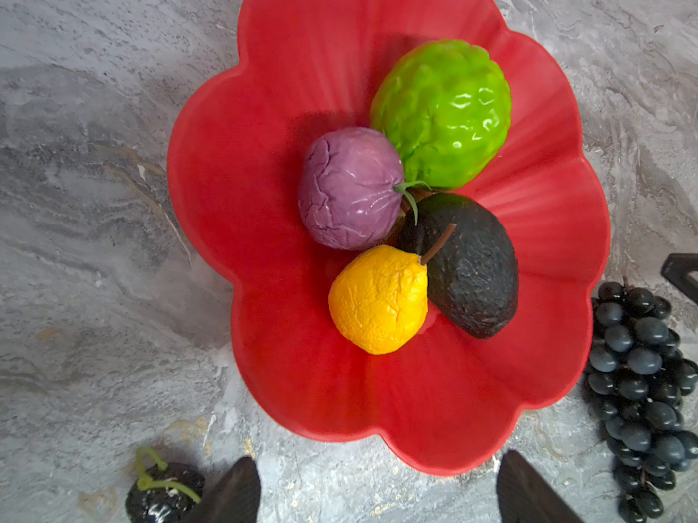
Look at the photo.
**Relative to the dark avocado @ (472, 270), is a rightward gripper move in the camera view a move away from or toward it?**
toward

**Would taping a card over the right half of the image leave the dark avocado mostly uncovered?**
no

